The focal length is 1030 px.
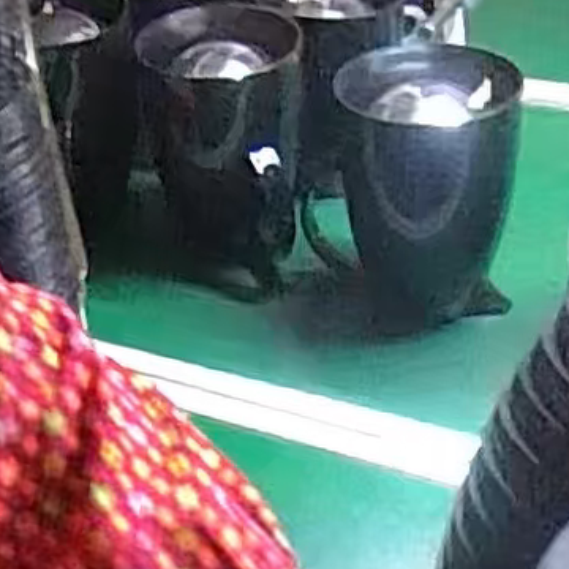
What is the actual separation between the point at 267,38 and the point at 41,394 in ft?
1.539

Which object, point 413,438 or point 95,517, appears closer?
point 95,517

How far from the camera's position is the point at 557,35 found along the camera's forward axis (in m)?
1.258

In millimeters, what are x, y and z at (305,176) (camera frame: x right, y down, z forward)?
(16, -83, 785)

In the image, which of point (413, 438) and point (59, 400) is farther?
point (413, 438)

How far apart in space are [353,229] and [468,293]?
10.1 cm

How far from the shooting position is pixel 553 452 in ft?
1.703

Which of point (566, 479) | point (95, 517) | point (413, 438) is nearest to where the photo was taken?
point (95, 517)

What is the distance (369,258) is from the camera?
81.5cm

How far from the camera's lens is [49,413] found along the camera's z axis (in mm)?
371

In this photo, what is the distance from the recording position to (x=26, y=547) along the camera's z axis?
36.8 cm

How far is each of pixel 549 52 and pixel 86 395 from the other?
1041 millimetres

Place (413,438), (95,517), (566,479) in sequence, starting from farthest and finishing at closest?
1. (413,438)
2. (566,479)
3. (95,517)

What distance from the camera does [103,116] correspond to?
2.740 ft

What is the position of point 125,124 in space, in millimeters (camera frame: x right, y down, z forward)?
(-130, -131, 833)

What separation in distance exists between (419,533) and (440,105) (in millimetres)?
286

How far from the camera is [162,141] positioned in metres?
0.828

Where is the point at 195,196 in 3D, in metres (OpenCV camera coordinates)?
(-0.075, -0.074, 0.859)

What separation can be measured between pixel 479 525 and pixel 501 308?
266 mm

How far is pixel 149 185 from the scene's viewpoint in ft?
2.860

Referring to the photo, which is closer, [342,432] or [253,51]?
[342,432]

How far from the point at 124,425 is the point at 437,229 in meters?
0.447

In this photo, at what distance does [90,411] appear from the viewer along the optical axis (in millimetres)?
371
